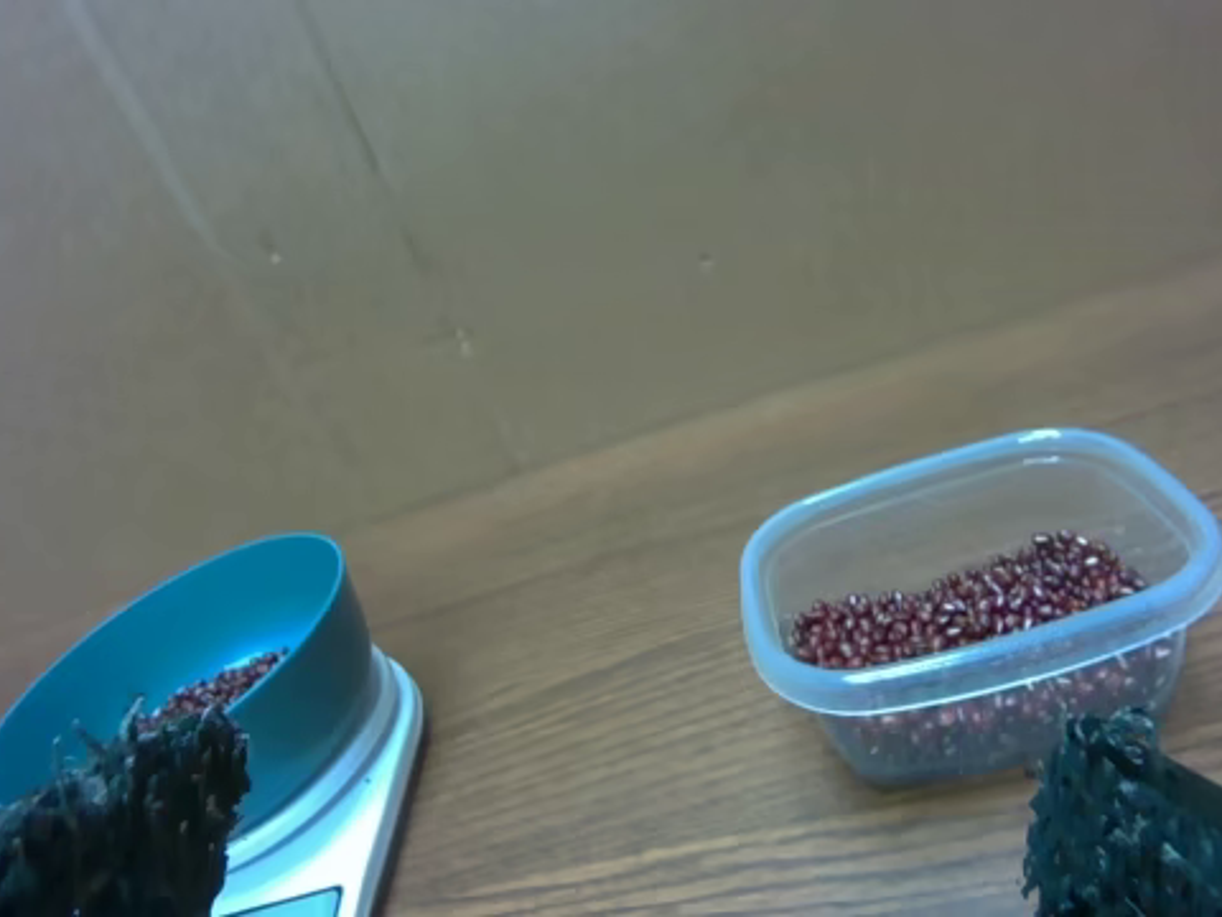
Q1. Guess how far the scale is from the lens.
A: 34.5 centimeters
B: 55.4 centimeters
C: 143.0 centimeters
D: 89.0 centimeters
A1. A

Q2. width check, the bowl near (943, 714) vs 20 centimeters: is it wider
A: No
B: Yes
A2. A

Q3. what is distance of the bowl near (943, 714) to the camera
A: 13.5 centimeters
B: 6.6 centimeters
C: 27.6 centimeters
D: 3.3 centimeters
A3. C

